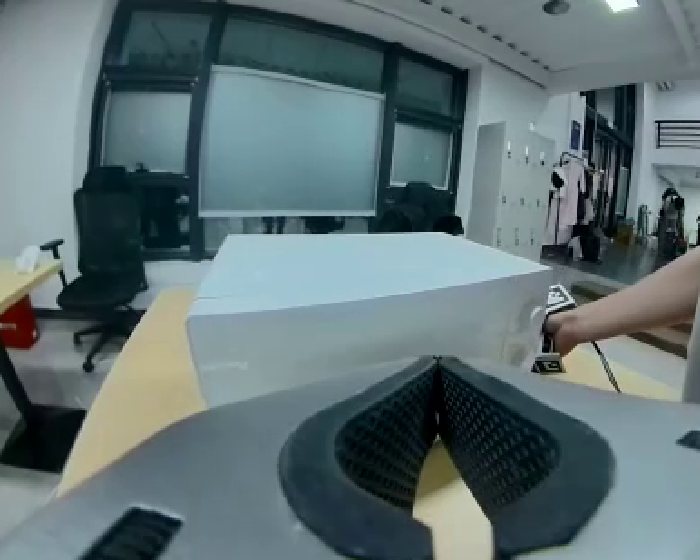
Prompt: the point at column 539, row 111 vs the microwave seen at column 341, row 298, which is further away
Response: point at column 539, row 111

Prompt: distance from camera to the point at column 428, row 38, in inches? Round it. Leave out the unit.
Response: 77

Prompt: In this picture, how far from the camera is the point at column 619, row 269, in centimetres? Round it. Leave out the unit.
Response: 257

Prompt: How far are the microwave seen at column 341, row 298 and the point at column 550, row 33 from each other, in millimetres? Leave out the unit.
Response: 3387

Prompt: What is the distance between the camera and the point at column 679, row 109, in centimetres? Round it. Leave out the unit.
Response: 272

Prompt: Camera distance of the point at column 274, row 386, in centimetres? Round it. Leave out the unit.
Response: 26

